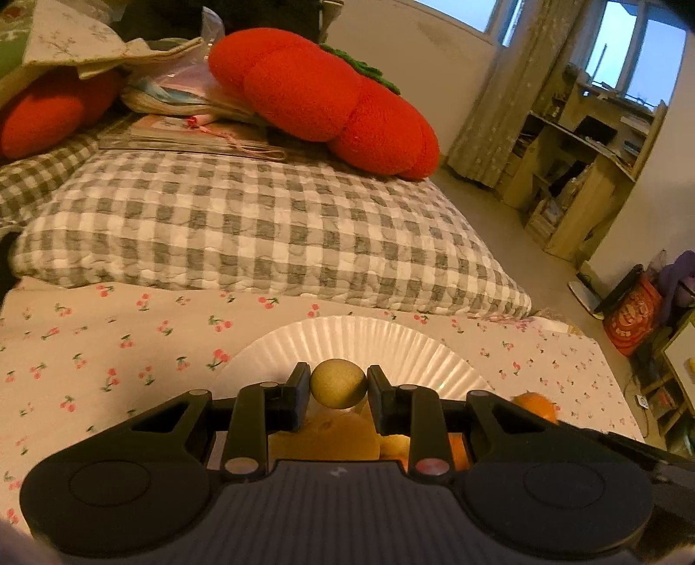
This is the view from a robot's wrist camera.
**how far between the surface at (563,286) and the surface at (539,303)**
0.366 m

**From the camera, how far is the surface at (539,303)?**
1.163 m

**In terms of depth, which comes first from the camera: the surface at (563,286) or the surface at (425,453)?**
The surface at (425,453)

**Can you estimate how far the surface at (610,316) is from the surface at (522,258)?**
0.558 m

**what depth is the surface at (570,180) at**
1.330 m

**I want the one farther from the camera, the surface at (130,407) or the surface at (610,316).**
The surface at (610,316)

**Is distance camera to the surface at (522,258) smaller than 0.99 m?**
No

